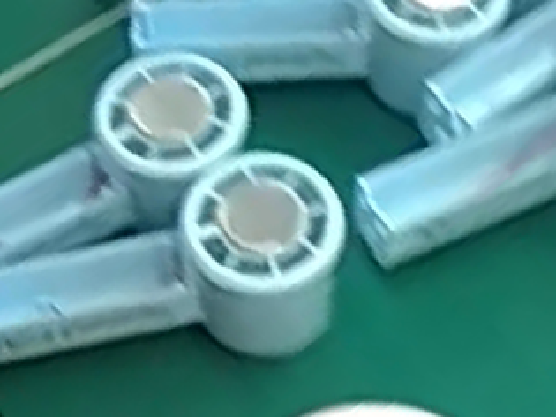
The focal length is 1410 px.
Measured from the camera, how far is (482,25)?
55.3cm

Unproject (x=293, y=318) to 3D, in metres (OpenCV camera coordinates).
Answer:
(0.006, 0.041, 0.530)

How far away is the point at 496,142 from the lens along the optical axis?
54.9 centimetres

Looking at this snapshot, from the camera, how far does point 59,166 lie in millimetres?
533

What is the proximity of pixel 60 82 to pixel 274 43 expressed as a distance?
10.5 centimetres

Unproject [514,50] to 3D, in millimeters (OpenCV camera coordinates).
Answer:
(96, -64, 572)

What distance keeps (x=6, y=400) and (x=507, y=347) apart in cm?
19.4

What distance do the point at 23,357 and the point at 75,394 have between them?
2.6cm

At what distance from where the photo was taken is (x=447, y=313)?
1.839 ft

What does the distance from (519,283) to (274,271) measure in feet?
0.390

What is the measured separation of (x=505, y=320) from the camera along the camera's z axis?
1.838 ft

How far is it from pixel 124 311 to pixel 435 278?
0.126m

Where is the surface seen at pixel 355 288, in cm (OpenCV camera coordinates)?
(3.0, 3.1, 55.8)

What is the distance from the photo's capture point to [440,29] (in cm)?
55.4

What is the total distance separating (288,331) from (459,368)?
71 millimetres

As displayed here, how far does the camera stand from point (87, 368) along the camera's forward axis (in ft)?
1.750

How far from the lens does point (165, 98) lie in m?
0.534

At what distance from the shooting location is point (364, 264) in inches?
21.97
